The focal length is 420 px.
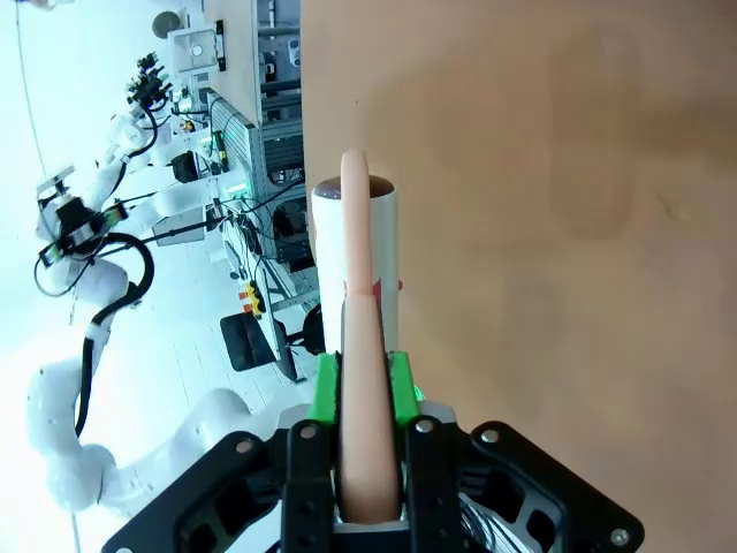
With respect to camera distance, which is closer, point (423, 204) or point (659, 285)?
point (659, 285)

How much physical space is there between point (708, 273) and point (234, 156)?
188.2cm

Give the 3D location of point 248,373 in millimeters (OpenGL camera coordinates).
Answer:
(-981, -719, -3236)

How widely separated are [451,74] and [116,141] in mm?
1596

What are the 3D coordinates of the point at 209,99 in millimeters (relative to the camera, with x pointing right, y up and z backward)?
(-926, 1064, -2133)

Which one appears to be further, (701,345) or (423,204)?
(423,204)

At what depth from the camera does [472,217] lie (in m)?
0.36

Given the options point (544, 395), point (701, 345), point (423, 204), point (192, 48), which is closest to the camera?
point (701, 345)

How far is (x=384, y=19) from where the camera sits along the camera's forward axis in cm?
37.8

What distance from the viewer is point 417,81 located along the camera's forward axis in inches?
14.45

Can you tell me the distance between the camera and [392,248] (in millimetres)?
201

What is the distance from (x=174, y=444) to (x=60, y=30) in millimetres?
4370

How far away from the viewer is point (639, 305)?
231 mm

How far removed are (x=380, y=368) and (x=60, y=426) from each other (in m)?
0.76

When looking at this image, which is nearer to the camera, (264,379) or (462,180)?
(462,180)

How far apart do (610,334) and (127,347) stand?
3.67 meters

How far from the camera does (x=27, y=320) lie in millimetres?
3332

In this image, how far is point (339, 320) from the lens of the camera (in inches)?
7.87

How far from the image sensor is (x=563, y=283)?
28.8cm

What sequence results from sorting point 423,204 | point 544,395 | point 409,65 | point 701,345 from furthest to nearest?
point 423,204 > point 409,65 > point 544,395 > point 701,345

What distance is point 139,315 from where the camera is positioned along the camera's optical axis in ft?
10.72

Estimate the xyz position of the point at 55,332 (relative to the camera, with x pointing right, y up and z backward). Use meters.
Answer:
(-3.237, -0.493, -3.447)

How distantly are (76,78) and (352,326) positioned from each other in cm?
460.8
